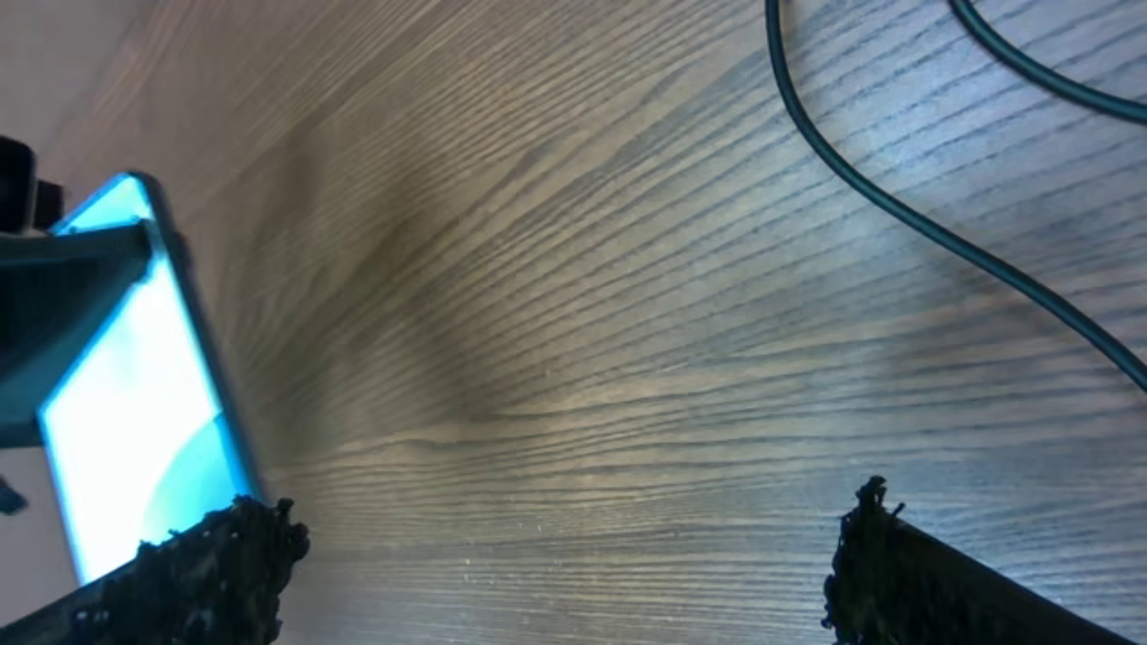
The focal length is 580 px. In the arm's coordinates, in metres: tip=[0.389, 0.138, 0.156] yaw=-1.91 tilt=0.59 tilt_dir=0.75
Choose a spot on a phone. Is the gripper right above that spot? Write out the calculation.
Phone: at (149, 459)
Spot straight below the gripper: (779, 349)
Error right in the picture: about -0.164 m
Error up in the picture: about -0.028 m
Picture right, in the arm's axes = (cos(yaw), sin(yaw)) = (cos(-1.91), sin(-1.91)) = (-0.333, -0.943)
Picture up, in the arm's axes = (-sin(yaw), cos(yaw)) = (0.943, -0.333)
Move = error right * picture right + error up * picture up = -0.164 * (-0.333, -0.943) + (-0.028) * (0.943, -0.333) = (0.028, 0.164) m
New position = tip + move = (0.389, 0.138) + (0.028, 0.164) = (0.417, 0.302) m
Distance to move = sqrt(0.028^2 + 0.164^2) = 0.166 m
Lined up (within 0.02 m)? 0.166 >= 0.02, so no
